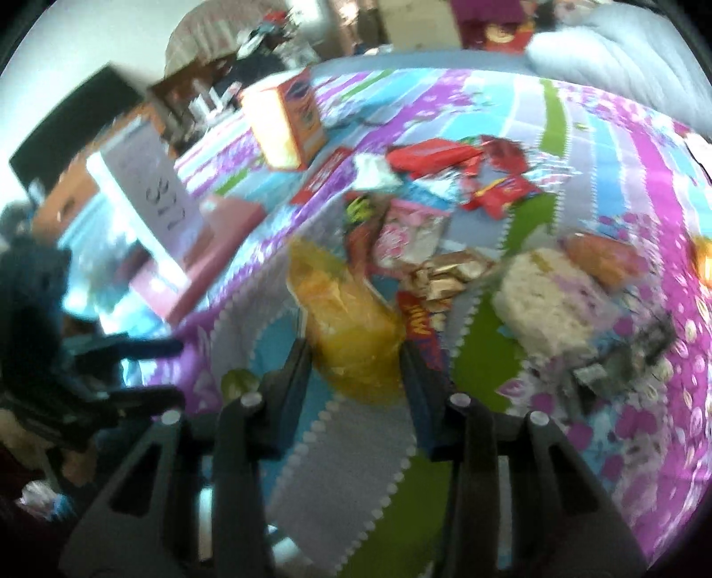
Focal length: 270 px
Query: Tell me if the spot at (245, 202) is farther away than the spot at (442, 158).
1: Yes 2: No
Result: 1
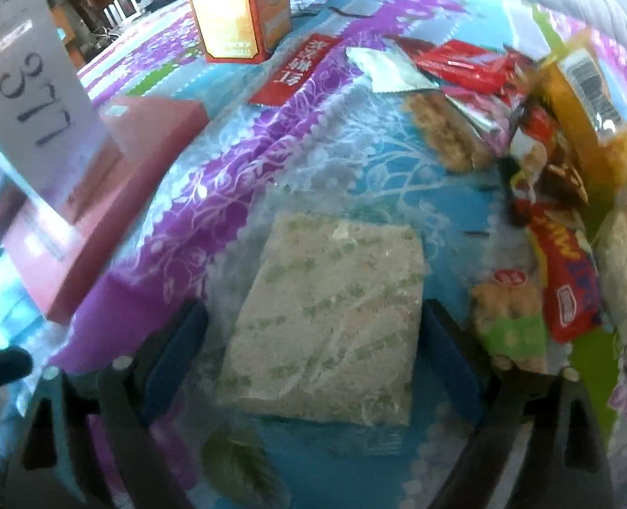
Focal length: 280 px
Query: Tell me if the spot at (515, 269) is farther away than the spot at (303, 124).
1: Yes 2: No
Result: 2
